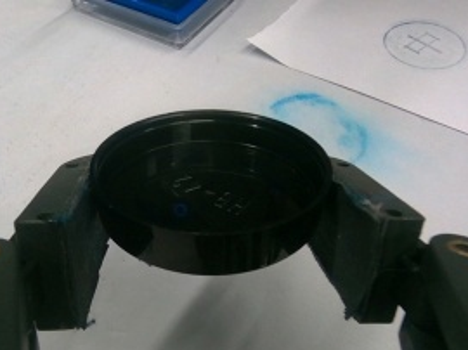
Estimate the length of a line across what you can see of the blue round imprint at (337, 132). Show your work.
Actual size: about 4.6 cm
Opposite edges: (288, 97), (366, 152)
Size in the image = sqrt((366 - 288)^2 + (152 - 97)^2) = 95 px
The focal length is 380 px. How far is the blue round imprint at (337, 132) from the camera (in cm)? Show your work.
Depth = focal length * actual size / size in the image = 380 * 4.6 / 95 = 18.4 cm
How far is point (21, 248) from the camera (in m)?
0.069
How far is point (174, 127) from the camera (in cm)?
9.5
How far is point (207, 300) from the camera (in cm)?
13.4
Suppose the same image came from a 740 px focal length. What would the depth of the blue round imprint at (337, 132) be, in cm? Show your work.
Depth = focal length * actual size / size in the image = 740 * 4.6 / 95 = 35.8 cm
